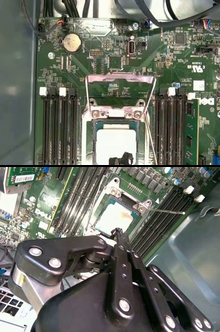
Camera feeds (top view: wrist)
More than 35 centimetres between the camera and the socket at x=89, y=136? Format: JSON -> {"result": false}
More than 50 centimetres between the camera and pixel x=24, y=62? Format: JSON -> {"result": false}
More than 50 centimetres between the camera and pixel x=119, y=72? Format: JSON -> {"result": false}
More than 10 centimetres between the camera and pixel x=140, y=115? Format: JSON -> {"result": true}
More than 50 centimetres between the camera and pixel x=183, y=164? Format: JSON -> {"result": false}
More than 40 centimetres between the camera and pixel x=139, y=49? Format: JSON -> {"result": false}
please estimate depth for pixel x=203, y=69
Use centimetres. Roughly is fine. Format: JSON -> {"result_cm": 23}
